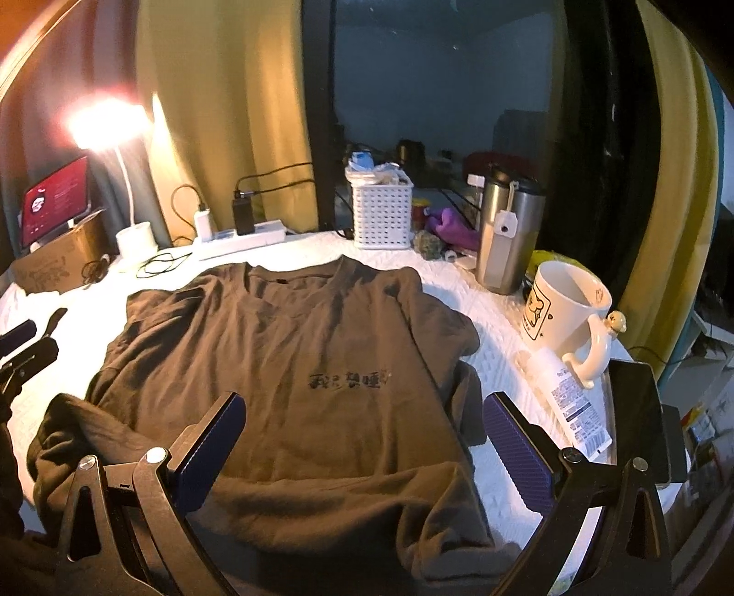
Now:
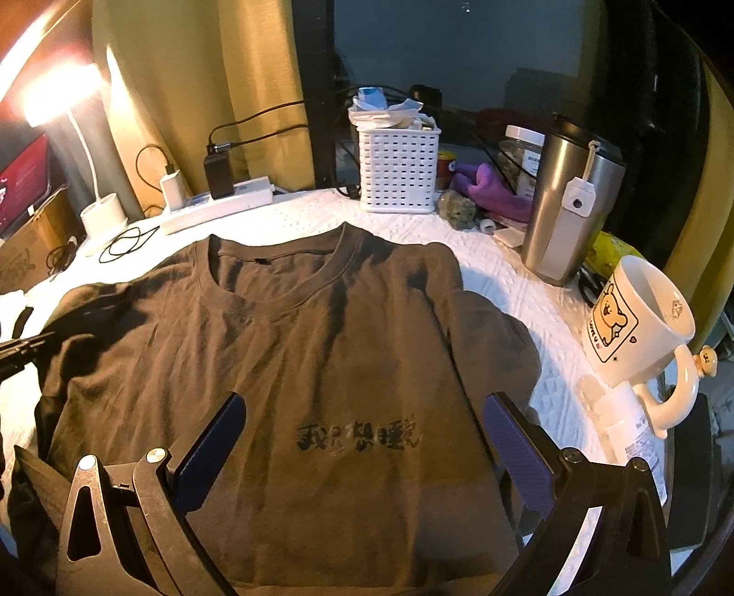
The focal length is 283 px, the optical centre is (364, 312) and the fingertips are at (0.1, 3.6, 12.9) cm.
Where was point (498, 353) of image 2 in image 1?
[442, 325]
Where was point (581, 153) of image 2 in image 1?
[505, 192]
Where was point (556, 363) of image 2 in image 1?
[494, 342]
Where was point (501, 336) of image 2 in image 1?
[446, 317]
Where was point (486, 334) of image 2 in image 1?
[435, 316]
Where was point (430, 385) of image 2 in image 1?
[396, 347]
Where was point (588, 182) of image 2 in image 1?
[511, 212]
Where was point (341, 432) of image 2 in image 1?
[338, 378]
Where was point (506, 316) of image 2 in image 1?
[454, 311]
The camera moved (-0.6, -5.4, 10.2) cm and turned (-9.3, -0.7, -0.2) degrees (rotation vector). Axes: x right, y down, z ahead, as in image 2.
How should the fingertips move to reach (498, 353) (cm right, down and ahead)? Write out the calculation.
In image 1: (442, 325)
Lens distortion: small
Corrected for the turn = (442, 325) rotated by (9.3, 0.7, 0.2) degrees = (446, 279)
Parallax in y = 279 - 353 = -74 px
Pixels from centre = 279 - 312 = -33 px
Depth = (focal length * move down - pixels from centre * move ahead) / parallax = (283 * (-5.4) - (-33) * 10.2) / (-74) = (-1528.2 - (-336.6)) / (-74) = -1191.6 / (-74) = 16.1 cm
Right of the camera ≈ 8.4 cm
Down from the camera ≈ 2.5 cm
Offset = (right, down, depth) - fingertips = (8.4, 2.5, 16.1) - (0.1, 3.6, 12.9) = (8.3, -1.1, 3.2) cm
Between the fingers? no
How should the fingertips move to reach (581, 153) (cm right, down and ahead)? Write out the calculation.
In image 1: (505, 192)
Lens distortion: too large to triangulate
Depth ≈ 14.9 cm
Right of the camera ≈ 17.5 cm
Down from the camera ≈ -12.9 cm
Offset = (right, down, depth) - fingertips = (17.5, -12.9, 14.9) - (0.1, 3.6, 12.9) = (17.4, -16.5, 2.0) cm
Between the fingers? no
